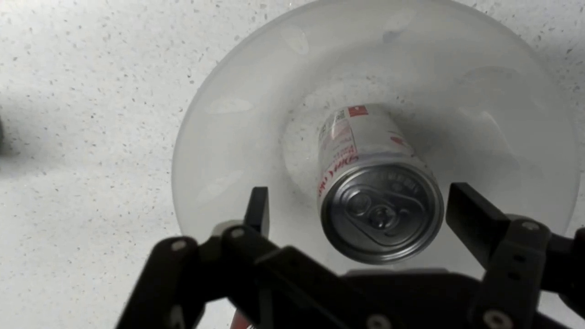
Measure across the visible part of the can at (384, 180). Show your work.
Actual span ≈ 5.4 cm
Opposite edges: (317, 197), (430, 170)
Apparent span = √((430 − 317)² + (197 − 170)²) = 116 px
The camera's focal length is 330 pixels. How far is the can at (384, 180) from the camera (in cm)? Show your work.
Distance = focal length × actual span / apparent span = 330 × 5.4 / 116 = 15.4 cm
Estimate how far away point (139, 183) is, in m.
0.279
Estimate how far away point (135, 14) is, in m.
0.229
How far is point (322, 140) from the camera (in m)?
0.219
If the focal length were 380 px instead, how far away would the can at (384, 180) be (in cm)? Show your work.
Distance = focal length × actual span / apparent span = 380 × 5.4 / 116 = 17.7 cm
